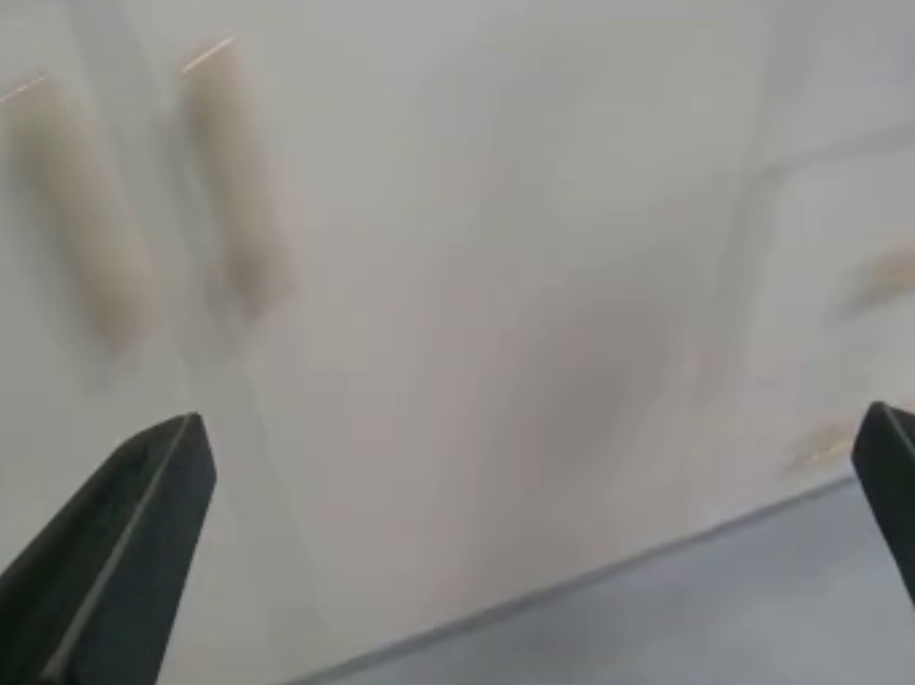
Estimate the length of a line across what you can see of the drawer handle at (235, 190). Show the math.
Real size: about 15.0 cm
Endpoints: (202, 52), (264, 310)
Size in pixels = sqrt((264 - 202)^2 + (310 - 52)^2) = 265 px
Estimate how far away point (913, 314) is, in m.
0.85
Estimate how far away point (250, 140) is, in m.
0.45
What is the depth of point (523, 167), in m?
0.53
